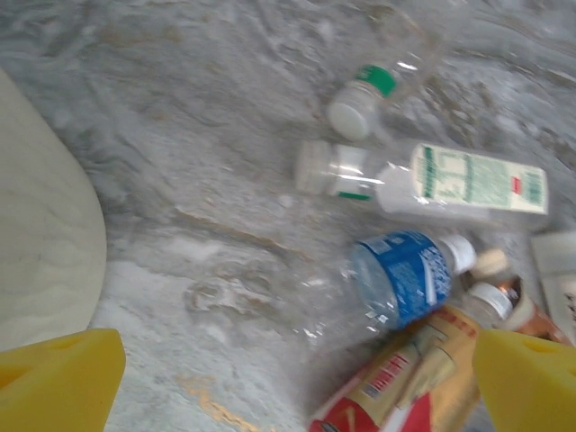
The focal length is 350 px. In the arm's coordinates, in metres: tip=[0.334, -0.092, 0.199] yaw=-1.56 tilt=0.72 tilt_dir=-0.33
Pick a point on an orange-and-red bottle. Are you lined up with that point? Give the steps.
Orange-and-red bottle: at (404, 383)
Spot straight below the gripper: (229, 315)
Gap right in the picture ≈ 0.112 m
Gap up in the picture ≈ -0.043 m
Picture right, in the arm's axes = (cos(yaw), sin(yaw)) = (cos(-1.56), sin(-1.56)) = (0.011, -1.000)
Picture up, in the arm's axes = (-sin(yaw), cos(yaw)) = (1.000, 0.011)
Move = gap right × picture right + gap up × picture up = 0.112 × (0.011, -1.000) + (-0.043) × (1.000, 0.011) = (-0.042, -0.112) m
Target = tip + move = (0.334, -0.092) + (-0.042, -0.112) = (0.292, -0.204) m
Distance to move = √((-0.042)² + (-0.112)²) = 0.120 m
Lined up (within 0.02 m)? 0.120 ≥ 0.02, so no
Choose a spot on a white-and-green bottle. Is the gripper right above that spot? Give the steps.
White-and-green bottle: at (468, 179)
Spot straight below the gripper: (229, 315)
Gap right in the picture ≈ 0.168 m
Gap up in the picture ≈ 0.099 m
Picture right, in the arm's axes = (cos(yaw), sin(yaw)) = (cos(-1.56), sin(-1.56)) = (0.011, -1.000)
Picture up, in the arm's axes = (-sin(yaw), cos(yaw)) = (1.000, 0.011)
Move = gap right × picture right + gap up × picture up = 0.168 × (0.011, -1.000) + 0.099 × (1.000, 0.011) = (0.101, -0.167) m
Target = tip + move = (0.334, -0.092) + (0.101, -0.167) = (0.435, -0.259) m
Distance to move = √(0.101² + (-0.167)²) = 0.195 m
Lined up (within 0.02 m)? 0.195 ≥ 0.02, so no
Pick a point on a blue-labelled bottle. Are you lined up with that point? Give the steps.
Blue-labelled bottle: at (400, 280)
Spot straight below the gripper: (229, 315)
Gap right in the picture ≈ 0.109 m
Gap up in the picture ≈ 0.024 m
Picture right, in the arm's axes = (cos(yaw), sin(yaw)) = (cos(-1.56), sin(-1.56)) = (0.011, -1.000)
Picture up, in the arm's axes = (-sin(yaw), cos(yaw)) = (1.000, 0.011)
Move = gap right × picture right + gap up × picture up = 0.109 × (0.011, -1.000) + 0.024 × (1.000, 0.011) = (0.025, -0.109) m
Target = tip + move = (0.334, -0.092) + (0.025, -0.109) = (0.359, -0.201) m
Distance to move = √(0.025² + (-0.109)²) = 0.112 m
Lined up (within 0.02 m)? 0.112 ≥ 0.02, so no
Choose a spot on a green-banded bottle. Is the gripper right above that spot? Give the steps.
Green-banded bottle: at (364, 99)
Spot straight below the gripper: (229, 315)
Gap right in the picture ≈ 0.093 m
Gap up in the picture ≈ 0.163 m
Picture right, in the arm's axes = (cos(yaw), sin(yaw)) = (cos(-1.56), sin(-1.56)) = (0.011, -1.000)
Picture up, in the arm's axes = (-sin(yaw), cos(yaw)) = (1.000, 0.011)
Move = gap right × picture right + gap up × picture up = 0.093 × (0.011, -1.000) + 0.163 × (1.000, 0.011) = (0.164, -0.091) m
Target = tip + move = (0.334, -0.092) + (0.164, -0.091) = (0.498, -0.183) m
Distance to move = √(0.164² + (-0.091)²) = 0.188 m
Lined up (within 0.02 m)? 0.188 ≥ 0.02, so no
